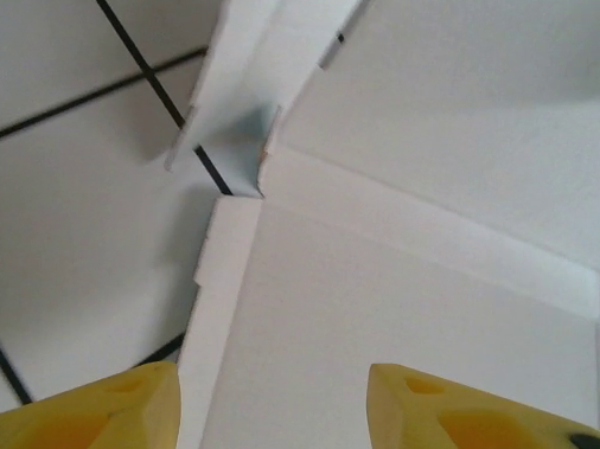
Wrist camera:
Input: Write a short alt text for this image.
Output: Yellow gripper over open white box
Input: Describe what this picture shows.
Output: Two yellow gripper fingers reach over an open, pale cardboard box lying on a light surface with dark lines.
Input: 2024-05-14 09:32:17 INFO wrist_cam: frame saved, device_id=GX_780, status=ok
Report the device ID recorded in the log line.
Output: The device ID is GX_780.
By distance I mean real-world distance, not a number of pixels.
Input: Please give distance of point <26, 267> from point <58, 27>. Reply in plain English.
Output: 3.9 inches or so.
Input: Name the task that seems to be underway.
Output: Handling or folding a cardboard box
